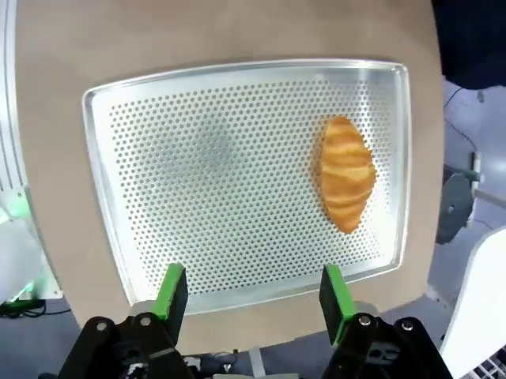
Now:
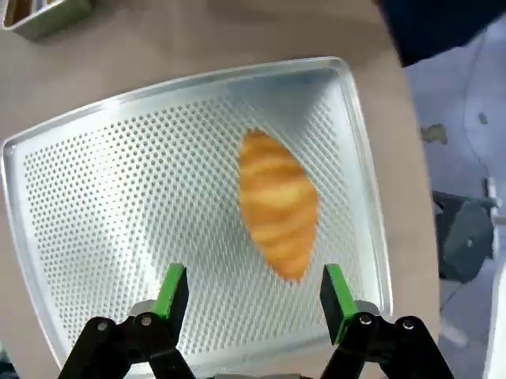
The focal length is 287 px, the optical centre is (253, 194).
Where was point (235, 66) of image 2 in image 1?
[324, 55]
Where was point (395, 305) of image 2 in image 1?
[403, 256]
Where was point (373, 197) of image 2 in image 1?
[405, 176]
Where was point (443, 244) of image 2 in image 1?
hidden
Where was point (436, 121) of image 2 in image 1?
hidden
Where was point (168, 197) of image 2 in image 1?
[258, 158]
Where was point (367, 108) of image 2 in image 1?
[413, 107]
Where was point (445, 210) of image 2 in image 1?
hidden
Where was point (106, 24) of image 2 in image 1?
out of view
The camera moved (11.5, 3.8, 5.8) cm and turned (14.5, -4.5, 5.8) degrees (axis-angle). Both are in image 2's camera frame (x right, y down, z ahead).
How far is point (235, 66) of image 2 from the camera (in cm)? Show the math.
In image 1: (324, 55)
Lens distortion: too large to triangulate
Estimated depth ≈ 27.4 cm
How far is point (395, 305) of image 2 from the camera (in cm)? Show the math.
In image 1: (403, 256)
Lens distortion: too large to triangulate
Estimated depth ≈ 29.6 cm
